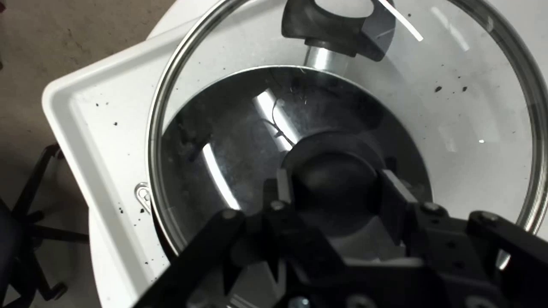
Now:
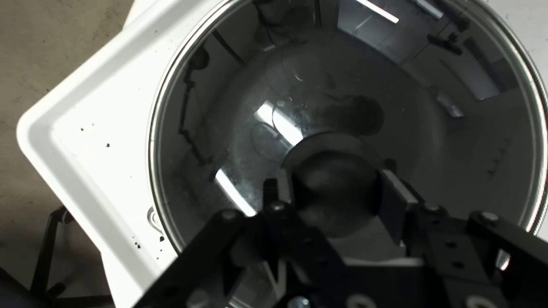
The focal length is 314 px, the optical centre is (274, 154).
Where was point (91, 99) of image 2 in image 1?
[111, 82]
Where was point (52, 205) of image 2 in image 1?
[49, 139]
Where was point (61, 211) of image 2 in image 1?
[56, 147]
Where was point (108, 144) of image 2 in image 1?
[115, 123]
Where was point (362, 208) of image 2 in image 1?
moved
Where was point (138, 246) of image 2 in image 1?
[121, 211]
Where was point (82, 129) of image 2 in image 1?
[97, 104]
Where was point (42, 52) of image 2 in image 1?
out of view
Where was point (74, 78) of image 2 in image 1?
[101, 64]
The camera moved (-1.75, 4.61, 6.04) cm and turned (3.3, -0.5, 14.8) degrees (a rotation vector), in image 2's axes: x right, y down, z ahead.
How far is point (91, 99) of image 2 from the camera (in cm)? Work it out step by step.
Same point in image 1: (111, 82)
Lens distortion: small
With the camera's turn undone = (111, 82) rotated by (-3.3, 0.5, -14.8) degrees = (105, 144)
Disparity in y = 144 - 99 = 45 px
Pixels from centre = 144 - 154 = -10 px
Depth = (focal length * move down - pixels from centre * move ahead) / disparity = (314 * 4.61 - (-10) * 6.04) / 45 = (1447.54 - (-60.4)) / 45 = 1507.94 / 45 = 33.5 cm
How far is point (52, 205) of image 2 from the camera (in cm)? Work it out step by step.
Same point in image 1: (49, 139)
Lens distortion: small
With the camera's turn undone = (49, 139) rotated by (-3.3, 0.5, -14.8) degrees = (58, 214)
Disparity in y = 214 - 205 = 9 px, too small to triangulate
Depth ≈ 121.9 cm
